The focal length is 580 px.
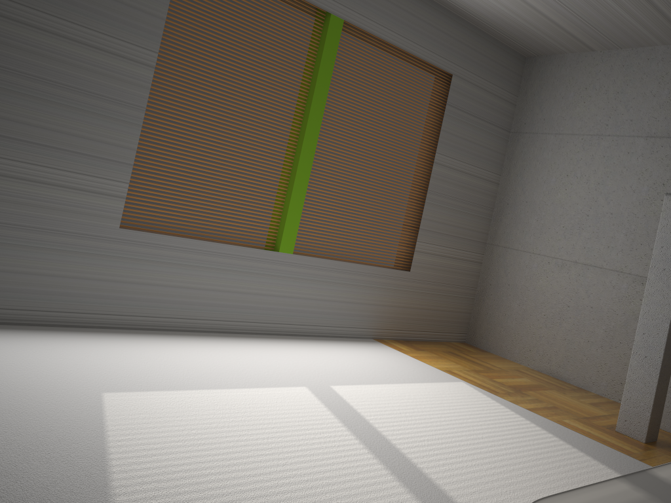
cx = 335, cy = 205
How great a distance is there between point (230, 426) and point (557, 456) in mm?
1841

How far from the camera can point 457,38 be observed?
552 centimetres

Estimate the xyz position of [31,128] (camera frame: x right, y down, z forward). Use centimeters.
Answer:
(-177, -45, 337)

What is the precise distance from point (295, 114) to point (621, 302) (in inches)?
128

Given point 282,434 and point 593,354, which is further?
point 593,354

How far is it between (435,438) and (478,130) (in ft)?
11.7

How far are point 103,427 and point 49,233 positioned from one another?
1557 millimetres

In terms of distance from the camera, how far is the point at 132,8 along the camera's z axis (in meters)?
3.64

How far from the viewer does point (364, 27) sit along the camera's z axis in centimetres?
481

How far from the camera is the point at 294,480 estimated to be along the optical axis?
89.6 inches

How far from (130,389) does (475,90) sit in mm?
4316

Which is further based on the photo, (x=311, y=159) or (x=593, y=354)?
(x=593, y=354)

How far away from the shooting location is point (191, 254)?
410cm

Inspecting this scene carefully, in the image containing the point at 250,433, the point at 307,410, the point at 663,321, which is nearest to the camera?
the point at 250,433

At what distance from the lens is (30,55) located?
131 inches

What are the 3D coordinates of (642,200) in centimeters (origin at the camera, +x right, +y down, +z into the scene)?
(268, -4, 506)

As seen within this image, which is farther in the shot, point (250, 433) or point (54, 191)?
point (54, 191)

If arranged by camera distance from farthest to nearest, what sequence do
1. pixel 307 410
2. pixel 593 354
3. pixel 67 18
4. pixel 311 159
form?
pixel 593 354 > pixel 311 159 > pixel 67 18 > pixel 307 410

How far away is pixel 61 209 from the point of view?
11.6 feet

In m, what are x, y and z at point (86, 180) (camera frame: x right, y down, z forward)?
(-1.55, -0.15, 3.60)

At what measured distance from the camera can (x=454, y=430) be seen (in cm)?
328

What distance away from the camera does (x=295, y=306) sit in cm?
473

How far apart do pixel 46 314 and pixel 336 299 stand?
2.29 m
